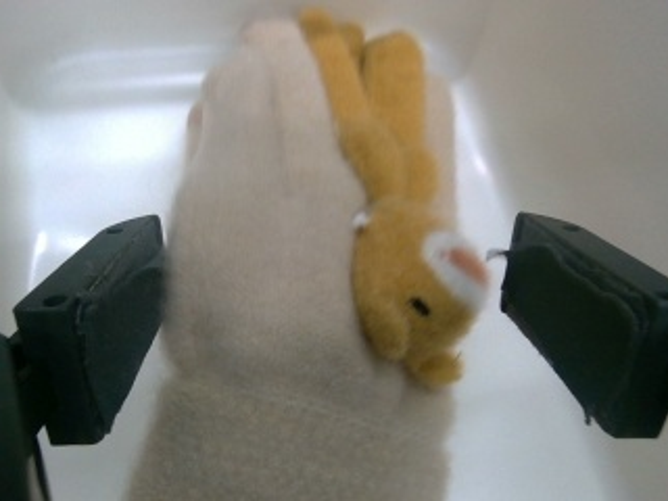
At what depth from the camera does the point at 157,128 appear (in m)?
0.17

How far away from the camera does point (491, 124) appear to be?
7.95 inches

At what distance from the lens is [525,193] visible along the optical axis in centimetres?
19.8

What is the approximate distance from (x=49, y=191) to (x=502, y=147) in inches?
7.14

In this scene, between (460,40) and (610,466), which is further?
(460,40)

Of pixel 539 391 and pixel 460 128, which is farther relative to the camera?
pixel 460 128

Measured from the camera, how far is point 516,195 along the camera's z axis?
200mm

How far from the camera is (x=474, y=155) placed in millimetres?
203

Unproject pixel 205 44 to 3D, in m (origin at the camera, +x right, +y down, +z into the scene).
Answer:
(-0.054, -0.087, 0.188)

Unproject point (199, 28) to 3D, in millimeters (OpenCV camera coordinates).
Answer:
(-56, -93, 186)

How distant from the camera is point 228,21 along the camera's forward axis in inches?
7.49

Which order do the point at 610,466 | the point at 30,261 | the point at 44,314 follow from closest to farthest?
the point at 44,314, the point at 30,261, the point at 610,466

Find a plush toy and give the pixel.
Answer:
(314, 272)

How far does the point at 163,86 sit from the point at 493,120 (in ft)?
0.46

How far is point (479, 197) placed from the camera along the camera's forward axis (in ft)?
0.64

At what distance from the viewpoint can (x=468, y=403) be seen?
165 mm

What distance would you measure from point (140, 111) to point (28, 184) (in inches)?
1.93

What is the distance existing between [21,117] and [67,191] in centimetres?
3.6
